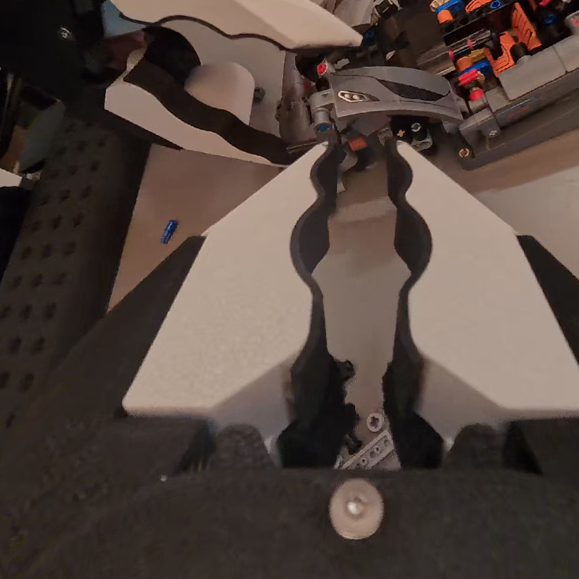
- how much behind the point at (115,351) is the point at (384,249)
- about 15.5 cm
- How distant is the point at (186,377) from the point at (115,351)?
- about 1.3 cm
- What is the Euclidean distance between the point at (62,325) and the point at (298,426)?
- about 18.1 cm
